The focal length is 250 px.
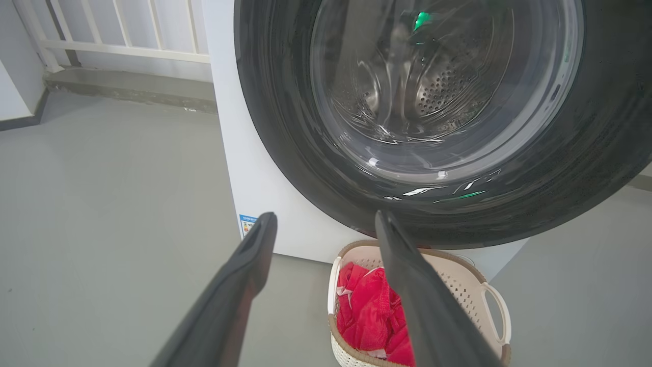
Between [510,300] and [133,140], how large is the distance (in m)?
1.32

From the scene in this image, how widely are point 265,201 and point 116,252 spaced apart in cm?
40.7

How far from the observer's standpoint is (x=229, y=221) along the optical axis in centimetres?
69.5

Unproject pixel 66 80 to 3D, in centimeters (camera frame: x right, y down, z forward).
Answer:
(-121.0, -53.4, 108.6)

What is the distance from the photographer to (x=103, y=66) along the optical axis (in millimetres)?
1180

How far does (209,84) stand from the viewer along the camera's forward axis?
1191 millimetres

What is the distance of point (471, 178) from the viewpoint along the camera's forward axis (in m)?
0.42

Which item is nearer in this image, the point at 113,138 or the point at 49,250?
the point at 49,250

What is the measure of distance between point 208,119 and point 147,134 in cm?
24.6

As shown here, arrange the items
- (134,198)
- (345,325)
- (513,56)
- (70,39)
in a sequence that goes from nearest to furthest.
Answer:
1. (513,56)
2. (345,325)
3. (134,198)
4. (70,39)

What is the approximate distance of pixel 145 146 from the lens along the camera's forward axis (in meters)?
0.89

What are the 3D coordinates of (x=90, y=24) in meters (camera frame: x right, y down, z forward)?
(-1.024, -0.743, 1.008)

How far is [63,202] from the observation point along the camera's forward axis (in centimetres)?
66.1

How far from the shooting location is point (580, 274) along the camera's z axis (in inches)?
28.12

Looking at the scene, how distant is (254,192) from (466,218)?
1.292 ft

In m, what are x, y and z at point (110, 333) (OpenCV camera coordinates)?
(-0.416, 0.268, 0.457)

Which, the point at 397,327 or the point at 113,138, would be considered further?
the point at 113,138

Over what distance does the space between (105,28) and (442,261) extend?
1.59 metres

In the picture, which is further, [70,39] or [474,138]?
[70,39]

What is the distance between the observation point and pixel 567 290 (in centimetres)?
66.7

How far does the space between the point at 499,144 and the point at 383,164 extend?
0.19 metres

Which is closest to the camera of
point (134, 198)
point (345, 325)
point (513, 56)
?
point (513, 56)

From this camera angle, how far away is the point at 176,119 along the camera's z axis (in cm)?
105.7
